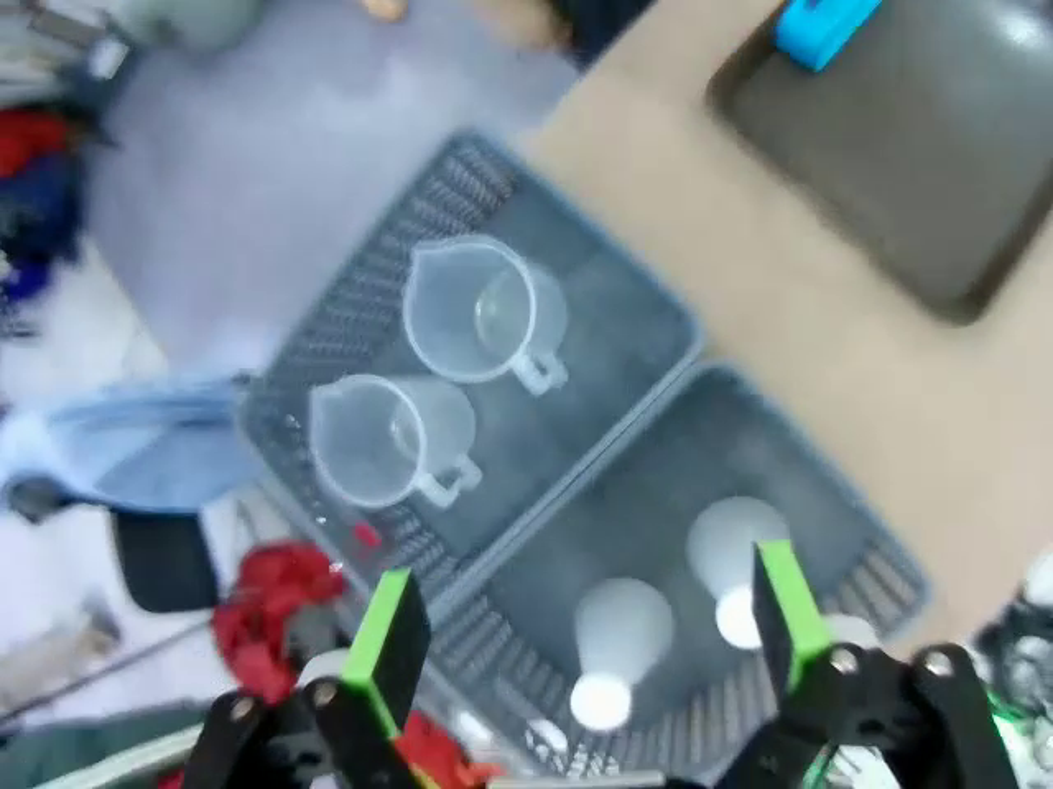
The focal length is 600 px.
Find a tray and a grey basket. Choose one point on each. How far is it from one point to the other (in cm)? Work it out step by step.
Tray: pixel (918, 140), depth ≈ 39.1 cm
Grey basket: pixel (634, 337), depth ≈ 47.0 cm
Difference in the image plane ≈ 29.3 cm
Depth difference = 47.0 − 39.1 = 7.9 cm
Straight-line distance = √(difference in the image plane² + depth difference²) = √(29.3² + 7.9²) = 30.3 cm
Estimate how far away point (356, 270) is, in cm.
42.1
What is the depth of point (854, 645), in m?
0.090
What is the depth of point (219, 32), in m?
1.620
